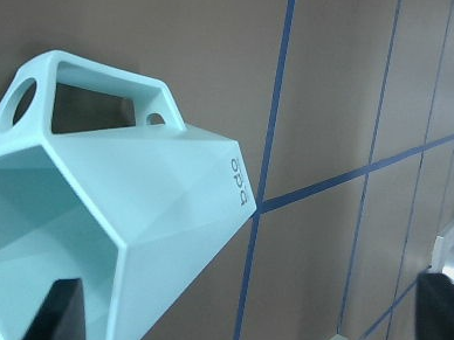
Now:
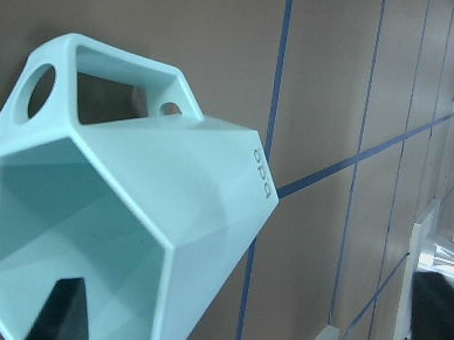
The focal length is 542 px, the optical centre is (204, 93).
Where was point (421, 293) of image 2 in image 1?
on the gripper
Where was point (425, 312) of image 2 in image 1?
on the gripper
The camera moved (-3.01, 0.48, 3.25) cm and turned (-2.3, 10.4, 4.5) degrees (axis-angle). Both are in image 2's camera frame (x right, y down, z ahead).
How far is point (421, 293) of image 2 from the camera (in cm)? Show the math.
Same point in image 1: it moves with the camera, so can't triangulate
Depth ≈ 13.9 cm
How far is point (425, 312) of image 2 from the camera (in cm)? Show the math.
Same point in image 1: it moves with the camera, so can't triangulate
Depth ≈ 13.7 cm
